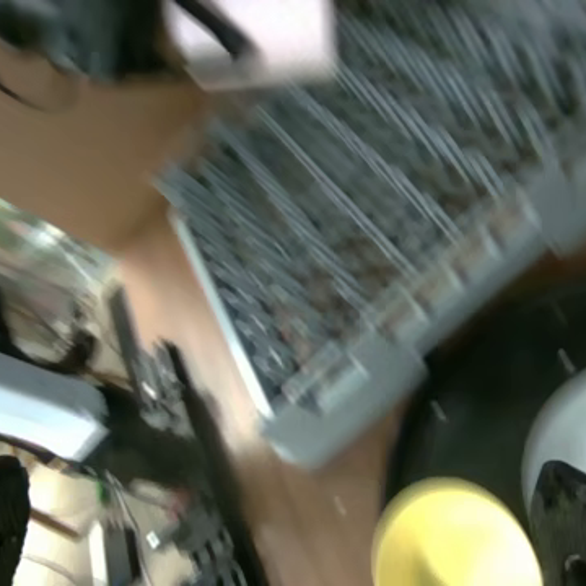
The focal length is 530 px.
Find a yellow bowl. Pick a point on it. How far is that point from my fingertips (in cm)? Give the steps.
Where the fingertips would meet: at (275, 485), depth ≈ 9.5 cm
Yellow bowl: at (453, 542), depth ≈ 41.6 cm
Forward = object depth − fingertip depth = 41.6 − 9.5 = 32.1 cm
Right of the fingertips ≈ 14.0 cm
Down from the fingertips ≈ 16.4 cm
Distance = √(forward² + right² + down²) = √(32.1² + 14.0² + 16.4²) = 38.7 cm
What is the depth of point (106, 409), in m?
0.518
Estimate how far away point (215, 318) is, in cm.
74.2
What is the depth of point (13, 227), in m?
2.570
